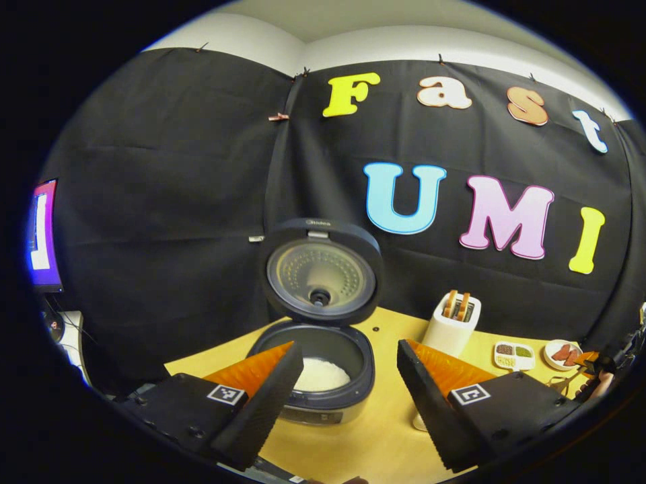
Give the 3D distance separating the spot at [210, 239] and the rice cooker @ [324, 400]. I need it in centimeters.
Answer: 82.8 cm
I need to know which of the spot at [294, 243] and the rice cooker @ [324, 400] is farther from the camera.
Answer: The spot at [294, 243], by depth.
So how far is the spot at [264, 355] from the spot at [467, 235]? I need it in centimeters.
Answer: Somewhere around 76.2 cm.
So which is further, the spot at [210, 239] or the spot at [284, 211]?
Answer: The spot at [284, 211] is further away.
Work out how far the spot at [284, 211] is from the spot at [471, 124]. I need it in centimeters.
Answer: Estimated: 96.9 cm.
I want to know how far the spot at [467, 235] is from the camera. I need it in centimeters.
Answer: Looks like 63.6 cm.
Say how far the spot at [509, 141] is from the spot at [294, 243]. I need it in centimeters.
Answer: Roughly 86.4 cm.
